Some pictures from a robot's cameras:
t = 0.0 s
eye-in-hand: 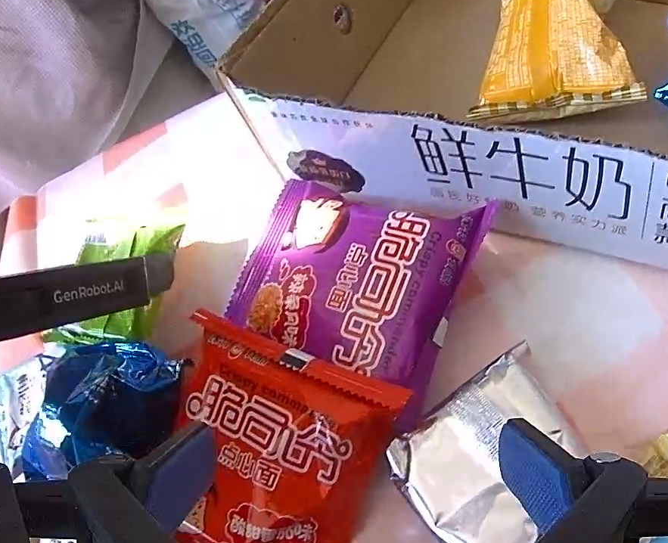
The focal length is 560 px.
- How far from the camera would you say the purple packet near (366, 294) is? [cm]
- 21.2 centimetres
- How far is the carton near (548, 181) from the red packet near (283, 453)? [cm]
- 13.6 centimetres
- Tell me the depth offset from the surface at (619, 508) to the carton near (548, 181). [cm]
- 12.1 centimetres
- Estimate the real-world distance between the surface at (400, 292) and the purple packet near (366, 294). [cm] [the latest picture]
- 1.3 centimetres
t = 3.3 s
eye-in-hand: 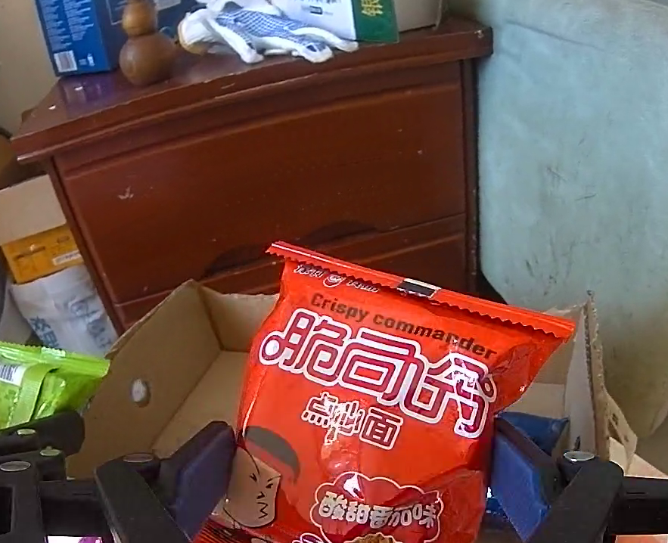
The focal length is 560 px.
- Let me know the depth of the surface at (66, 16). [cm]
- 58.7 centimetres
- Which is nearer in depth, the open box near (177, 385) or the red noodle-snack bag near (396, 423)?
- The red noodle-snack bag
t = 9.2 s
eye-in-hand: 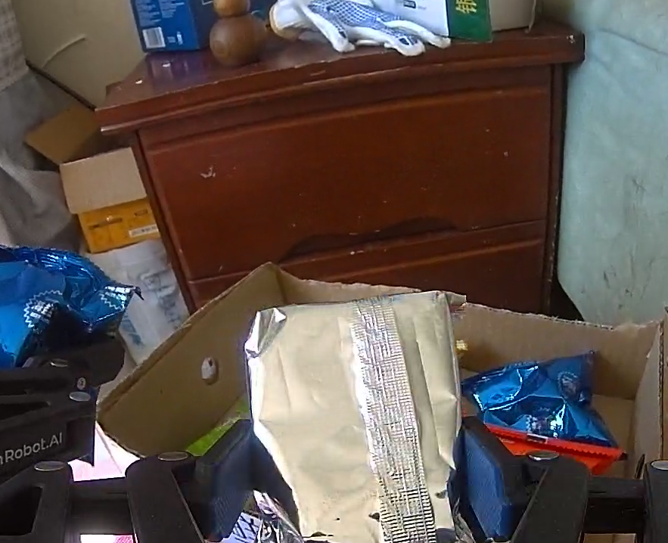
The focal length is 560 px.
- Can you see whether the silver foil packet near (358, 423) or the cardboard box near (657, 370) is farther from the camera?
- The cardboard box
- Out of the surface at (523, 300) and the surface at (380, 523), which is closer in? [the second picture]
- The surface at (380, 523)
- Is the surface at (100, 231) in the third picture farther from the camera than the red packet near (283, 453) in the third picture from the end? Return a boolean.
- True
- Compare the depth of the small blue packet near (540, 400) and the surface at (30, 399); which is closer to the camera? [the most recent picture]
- The surface at (30, 399)
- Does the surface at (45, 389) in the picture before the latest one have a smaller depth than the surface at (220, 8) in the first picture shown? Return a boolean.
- True
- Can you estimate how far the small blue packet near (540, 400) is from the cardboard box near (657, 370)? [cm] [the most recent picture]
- 6.7 centimetres
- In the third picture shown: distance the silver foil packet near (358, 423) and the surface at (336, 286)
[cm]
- 29.0 centimetres
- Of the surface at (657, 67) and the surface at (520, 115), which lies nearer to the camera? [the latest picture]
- The surface at (657, 67)
